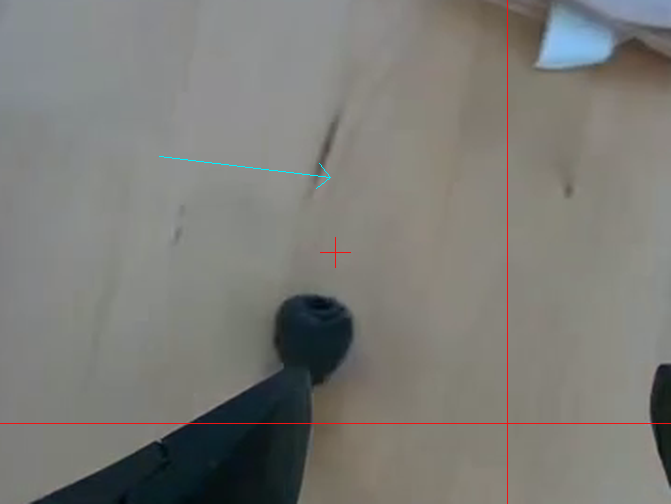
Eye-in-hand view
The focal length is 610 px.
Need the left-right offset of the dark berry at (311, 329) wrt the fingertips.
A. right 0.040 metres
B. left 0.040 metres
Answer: B
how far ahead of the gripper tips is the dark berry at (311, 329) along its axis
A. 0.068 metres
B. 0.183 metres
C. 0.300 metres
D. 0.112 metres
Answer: A
